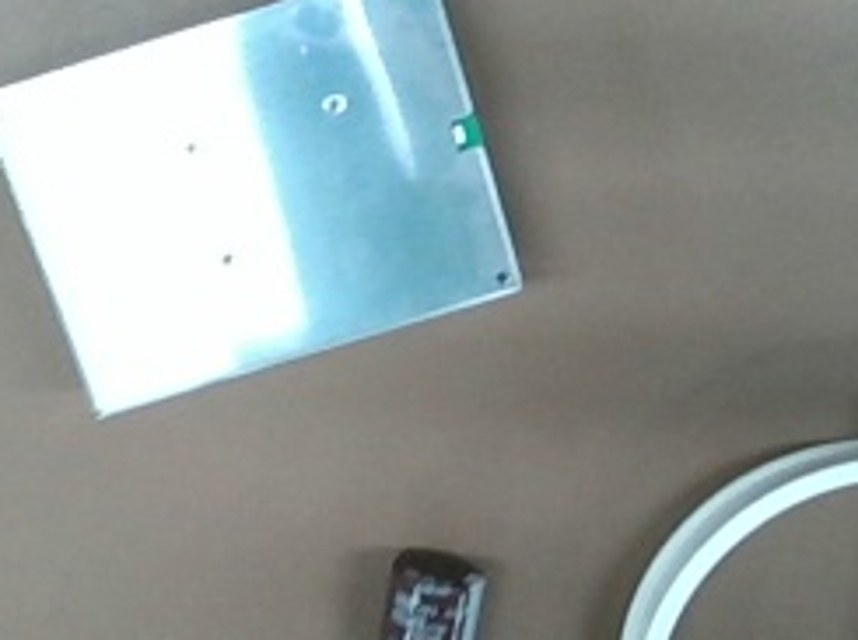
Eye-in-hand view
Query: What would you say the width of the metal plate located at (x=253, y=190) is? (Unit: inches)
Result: Approx. 5.1 in.
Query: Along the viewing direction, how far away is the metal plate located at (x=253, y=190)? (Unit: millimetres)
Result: Approx. 385 mm.
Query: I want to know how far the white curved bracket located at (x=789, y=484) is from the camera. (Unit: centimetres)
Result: Approx. 42.3 cm.
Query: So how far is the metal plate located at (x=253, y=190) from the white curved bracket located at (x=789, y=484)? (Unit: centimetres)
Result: Approx. 19.0 cm.
